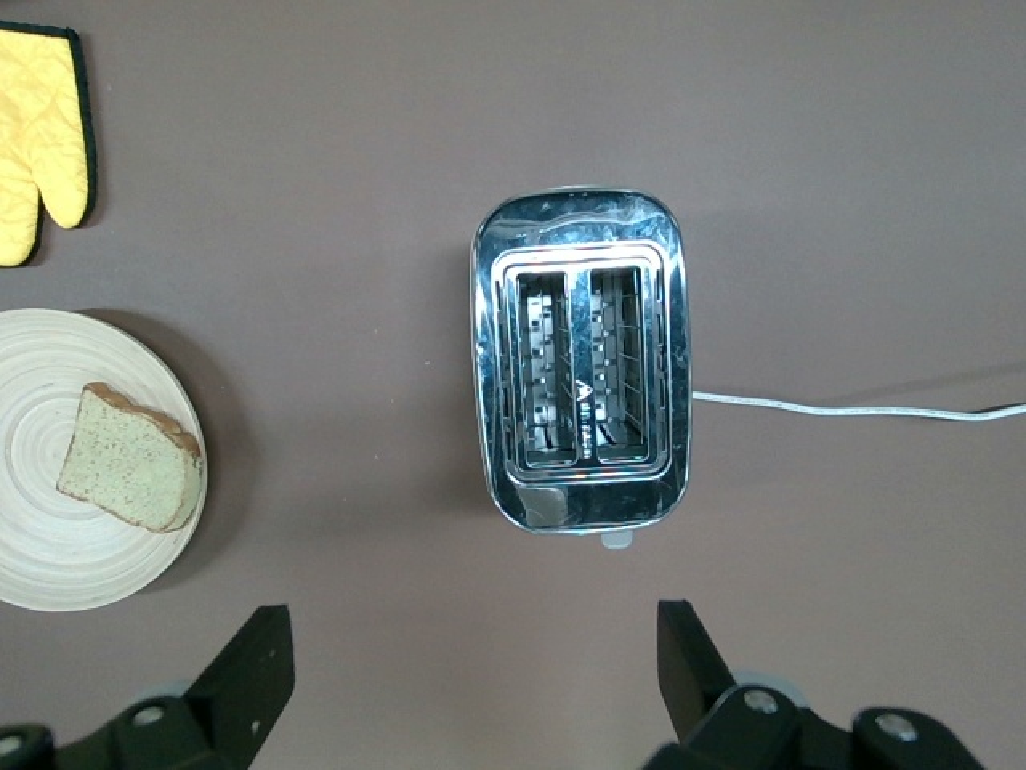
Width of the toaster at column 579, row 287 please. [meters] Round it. 0.15 meters
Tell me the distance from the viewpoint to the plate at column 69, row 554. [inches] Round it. 25 inches
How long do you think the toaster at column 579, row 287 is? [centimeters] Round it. 25 centimeters
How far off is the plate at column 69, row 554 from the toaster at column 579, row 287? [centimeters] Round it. 59 centimeters
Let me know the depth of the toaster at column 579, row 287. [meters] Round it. 0.44 meters
